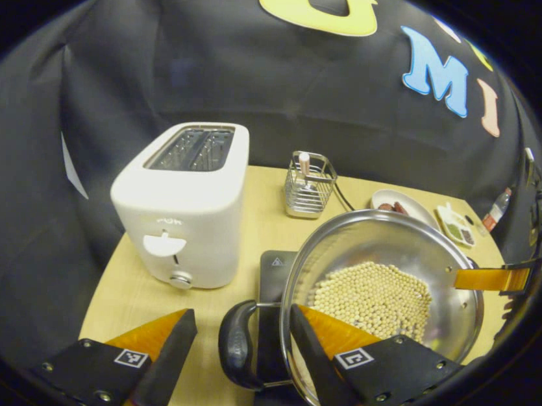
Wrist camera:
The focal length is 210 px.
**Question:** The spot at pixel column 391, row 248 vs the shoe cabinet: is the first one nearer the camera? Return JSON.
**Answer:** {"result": null}

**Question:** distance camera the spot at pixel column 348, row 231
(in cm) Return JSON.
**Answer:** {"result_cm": 22}

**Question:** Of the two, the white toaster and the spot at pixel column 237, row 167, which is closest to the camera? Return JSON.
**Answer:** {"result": "white toaster"}

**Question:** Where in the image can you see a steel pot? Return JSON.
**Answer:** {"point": [381, 252]}

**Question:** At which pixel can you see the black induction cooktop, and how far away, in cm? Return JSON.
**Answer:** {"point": [275, 275], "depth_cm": 22}

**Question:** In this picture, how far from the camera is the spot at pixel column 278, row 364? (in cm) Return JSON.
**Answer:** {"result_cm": 14}

